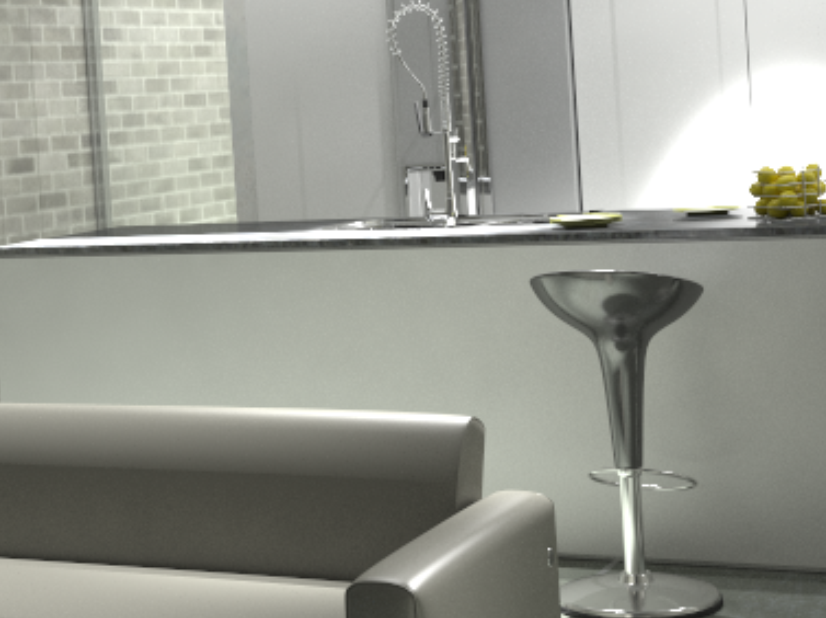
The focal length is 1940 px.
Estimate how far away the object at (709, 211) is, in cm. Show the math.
Edges: (681, 213), (738, 211)
True size: about 18.2 cm
Size in pixels = sqrt((738 - 681)^2 + (213 - 211)^2) = 57 px
Depth = focal length * true size / size in pixels = 1940 * 18.2 / 57 = 619.4 cm
